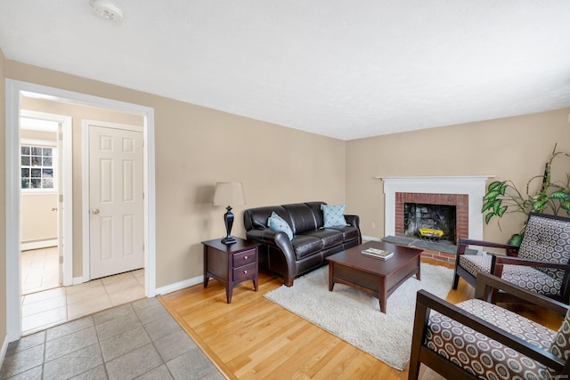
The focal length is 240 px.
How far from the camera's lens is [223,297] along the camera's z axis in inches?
107

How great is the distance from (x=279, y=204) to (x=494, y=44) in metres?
3.20

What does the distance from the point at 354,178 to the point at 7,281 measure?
209 inches

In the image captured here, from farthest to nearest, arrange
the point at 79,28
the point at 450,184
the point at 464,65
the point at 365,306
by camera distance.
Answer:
the point at 450,184 → the point at 365,306 → the point at 464,65 → the point at 79,28

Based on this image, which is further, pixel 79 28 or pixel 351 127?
pixel 351 127

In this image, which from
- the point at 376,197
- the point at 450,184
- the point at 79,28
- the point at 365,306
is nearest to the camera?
the point at 79,28

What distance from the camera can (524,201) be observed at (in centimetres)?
351

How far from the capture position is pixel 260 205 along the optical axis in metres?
3.85

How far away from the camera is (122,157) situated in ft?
11.2

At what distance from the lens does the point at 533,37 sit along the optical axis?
1681 millimetres

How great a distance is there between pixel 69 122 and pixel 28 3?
78.3 inches

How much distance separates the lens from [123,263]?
344cm

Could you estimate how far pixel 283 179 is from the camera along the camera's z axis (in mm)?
4250

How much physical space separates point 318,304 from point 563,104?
4.08m

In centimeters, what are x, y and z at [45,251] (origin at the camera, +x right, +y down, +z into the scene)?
(-445, 114, 445)

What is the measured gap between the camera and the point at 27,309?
2445 mm

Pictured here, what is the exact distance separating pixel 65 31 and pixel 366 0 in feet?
6.46

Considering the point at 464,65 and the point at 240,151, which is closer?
the point at 464,65

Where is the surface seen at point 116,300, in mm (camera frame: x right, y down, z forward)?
(-1887, 1235, 2672)

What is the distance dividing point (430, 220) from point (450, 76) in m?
3.18

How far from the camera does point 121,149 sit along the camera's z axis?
3.40 metres

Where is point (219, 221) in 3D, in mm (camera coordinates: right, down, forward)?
(-904, 430, 3299)

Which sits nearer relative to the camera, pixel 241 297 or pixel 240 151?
pixel 241 297
